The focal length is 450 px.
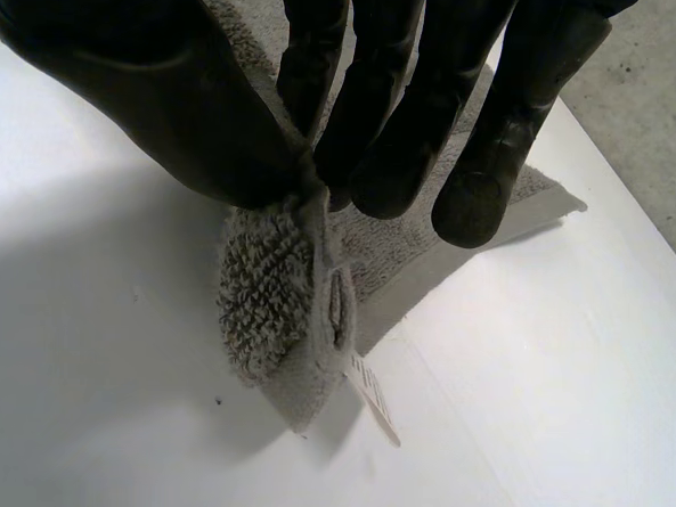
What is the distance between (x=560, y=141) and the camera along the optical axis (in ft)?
1.66

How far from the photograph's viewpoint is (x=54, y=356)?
0.12 meters

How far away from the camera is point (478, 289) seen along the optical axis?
9.92 inches

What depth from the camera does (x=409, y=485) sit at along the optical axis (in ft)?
0.55

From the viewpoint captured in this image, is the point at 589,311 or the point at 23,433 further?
the point at 589,311

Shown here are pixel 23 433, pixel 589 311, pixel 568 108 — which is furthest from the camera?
pixel 568 108

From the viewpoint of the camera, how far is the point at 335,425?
160 mm

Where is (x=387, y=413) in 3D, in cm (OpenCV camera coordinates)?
(1.9, 6.1, 17.2)

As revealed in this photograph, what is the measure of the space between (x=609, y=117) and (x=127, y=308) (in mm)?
649

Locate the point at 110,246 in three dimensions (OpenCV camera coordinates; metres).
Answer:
(-0.074, -0.002, 0.143)

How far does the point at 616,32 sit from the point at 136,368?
2.189 feet

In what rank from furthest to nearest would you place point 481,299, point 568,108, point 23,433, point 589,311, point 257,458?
1. point 568,108
2. point 589,311
3. point 481,299
4. point 257,458
5. point 23,433

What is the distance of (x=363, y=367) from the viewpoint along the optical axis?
0.18m

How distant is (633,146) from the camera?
23.03 inches

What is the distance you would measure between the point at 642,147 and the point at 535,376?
0.48 meters

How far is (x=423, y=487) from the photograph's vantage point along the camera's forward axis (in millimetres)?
171

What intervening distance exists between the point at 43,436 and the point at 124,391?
0.02 meters

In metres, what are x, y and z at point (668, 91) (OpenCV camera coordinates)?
(0.399, -0.196, 0.547)

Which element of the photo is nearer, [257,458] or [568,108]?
[257,458]

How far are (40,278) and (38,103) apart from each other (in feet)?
0.22

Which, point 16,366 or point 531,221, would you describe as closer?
point 16,366

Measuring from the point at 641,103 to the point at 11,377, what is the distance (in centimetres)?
68.5

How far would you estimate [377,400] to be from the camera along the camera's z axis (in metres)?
0.17
